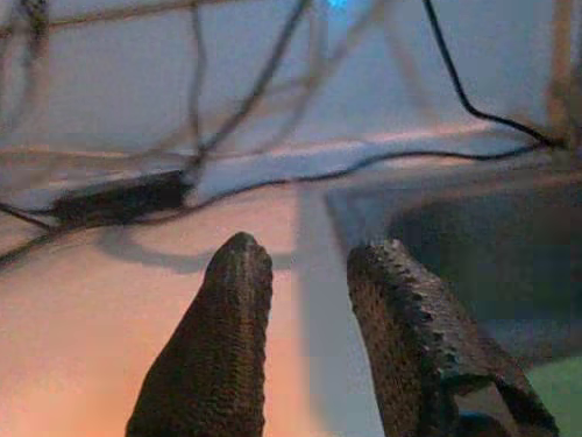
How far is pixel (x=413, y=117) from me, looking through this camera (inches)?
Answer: ~20.3 inches
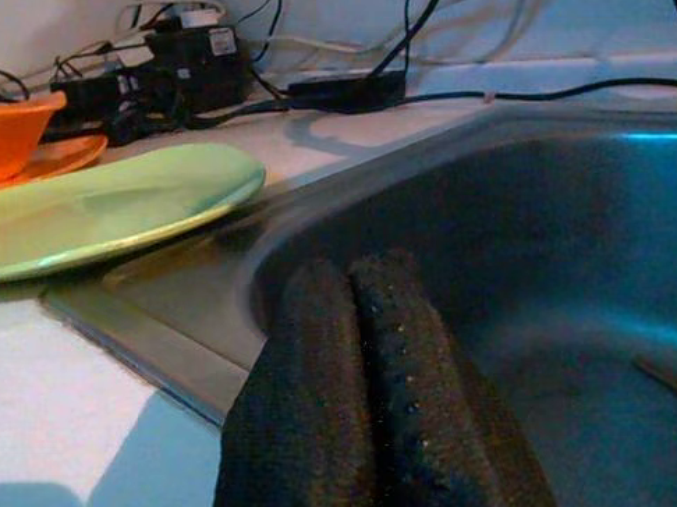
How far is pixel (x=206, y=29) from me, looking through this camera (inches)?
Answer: ~28.2 inches
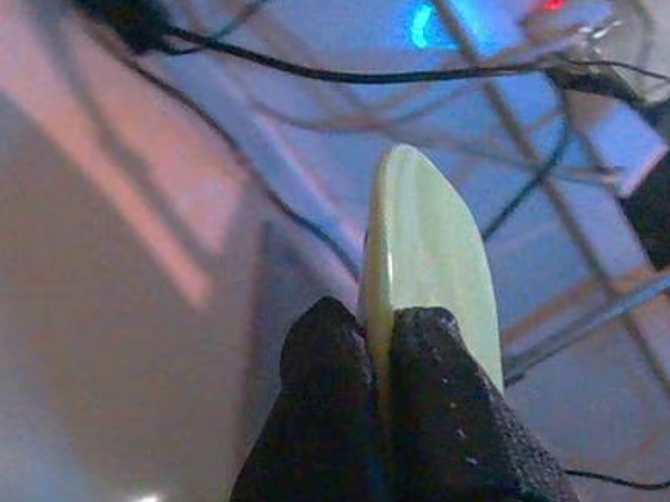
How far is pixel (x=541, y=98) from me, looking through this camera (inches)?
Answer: ~19.9 inches
